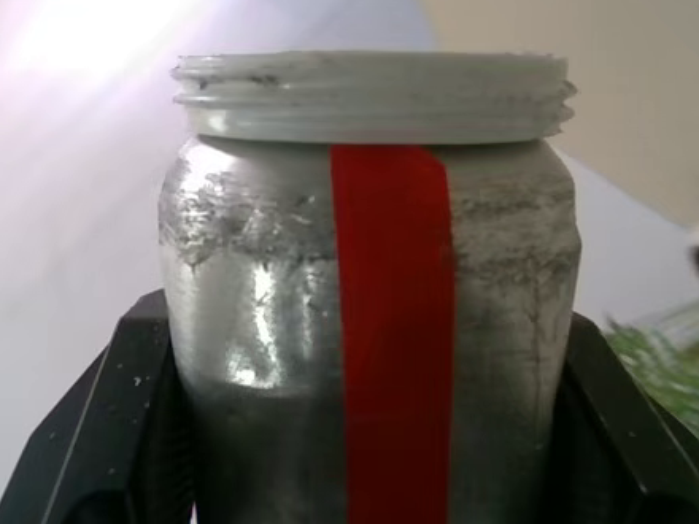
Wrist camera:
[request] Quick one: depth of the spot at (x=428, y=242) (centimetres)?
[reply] 5.8 cm
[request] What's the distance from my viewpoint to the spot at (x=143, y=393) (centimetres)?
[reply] 6.4 cm
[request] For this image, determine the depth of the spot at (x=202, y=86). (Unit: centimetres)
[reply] 6.3 cm
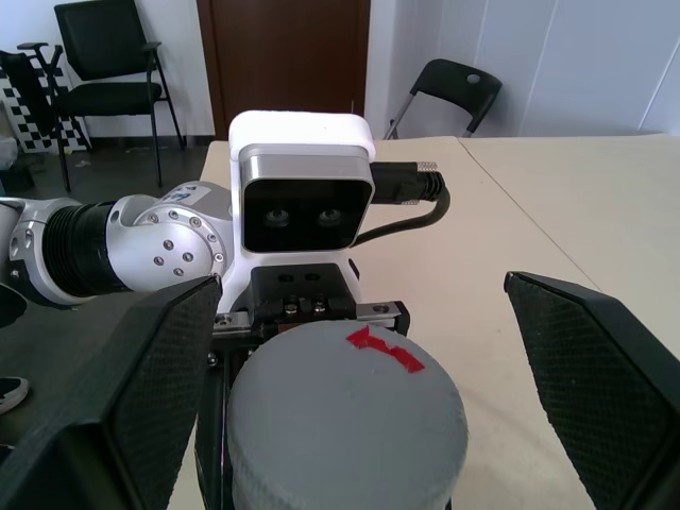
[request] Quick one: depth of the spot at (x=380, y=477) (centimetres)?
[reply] 6.9 cm
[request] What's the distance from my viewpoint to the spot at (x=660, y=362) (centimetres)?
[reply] 6.2 cm
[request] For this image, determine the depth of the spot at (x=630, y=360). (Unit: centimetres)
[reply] 6.3 cm
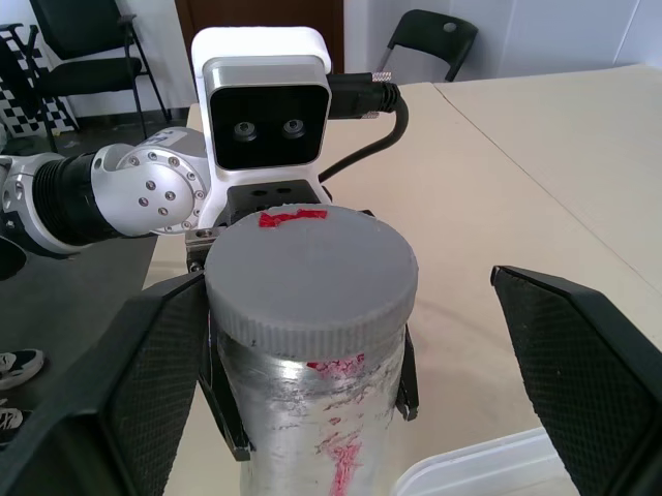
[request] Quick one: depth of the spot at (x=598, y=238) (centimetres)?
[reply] 36.7 cm
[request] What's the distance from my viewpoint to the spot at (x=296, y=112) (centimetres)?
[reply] 14.3 cm
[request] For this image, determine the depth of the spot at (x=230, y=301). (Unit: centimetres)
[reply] 8.2 cm
